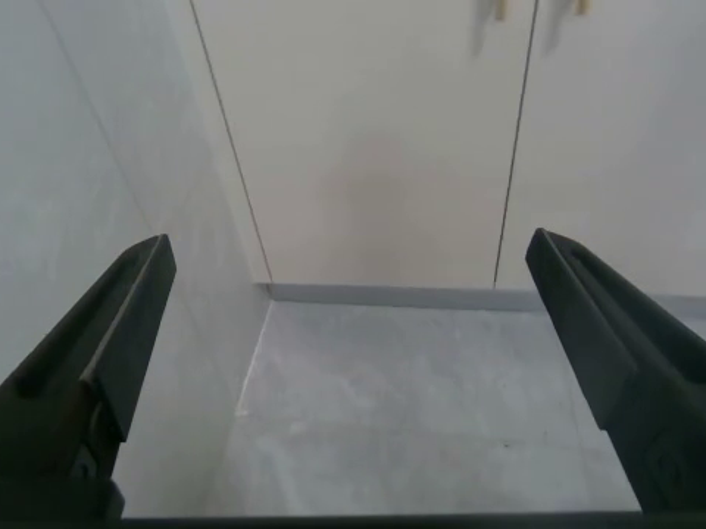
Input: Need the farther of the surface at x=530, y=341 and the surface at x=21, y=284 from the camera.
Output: surface at x=530, y=341
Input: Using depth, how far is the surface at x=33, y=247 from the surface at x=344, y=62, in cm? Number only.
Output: 40.6
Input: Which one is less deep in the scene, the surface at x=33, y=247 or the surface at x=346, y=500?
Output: surface at x=33, y=247
